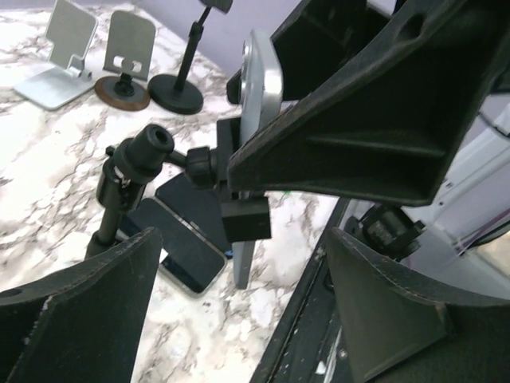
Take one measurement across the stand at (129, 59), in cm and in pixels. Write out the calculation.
Actual size ≈ 15.1 cm
Endpoints: (118, 108), (140, 17)
Size in the image = √((140 - 118)² + (108 - 17)²) = 94 px
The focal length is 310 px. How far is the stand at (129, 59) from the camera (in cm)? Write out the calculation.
Distance = focal length × actual size / size in the image = 310 × 15.1 / 94 = 49.8 cm
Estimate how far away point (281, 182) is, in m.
0.126
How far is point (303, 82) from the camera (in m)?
0.185
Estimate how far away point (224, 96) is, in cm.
71.8
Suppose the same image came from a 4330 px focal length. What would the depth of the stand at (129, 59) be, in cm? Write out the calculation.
Distance = focal length × actual size / size in the image = 4330 × 15.1 / 94 = 695.6 cm
